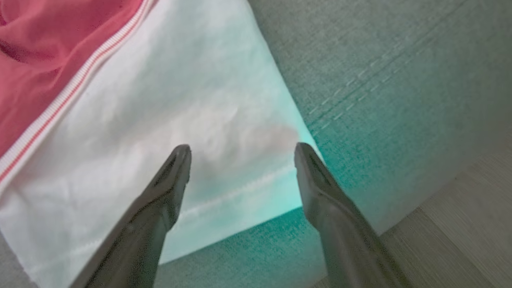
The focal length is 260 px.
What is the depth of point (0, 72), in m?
0.13
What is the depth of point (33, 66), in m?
0.13
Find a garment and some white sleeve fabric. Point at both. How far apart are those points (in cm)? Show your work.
Garment: at (110, 51), depth ≈ 11.5 cm
White sleeve fabric: at (187, 88), depth ≈ 11.6 cm
Difference in the image plane ≈ 3.8 cm
Depth difference = 11.6 − 11.5 = 0.1 cm
Total distance = √(difference in the image plane² + depth difference²) = √(3.8² + 0.1²) = 3.8 cm
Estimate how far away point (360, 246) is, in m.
0.06
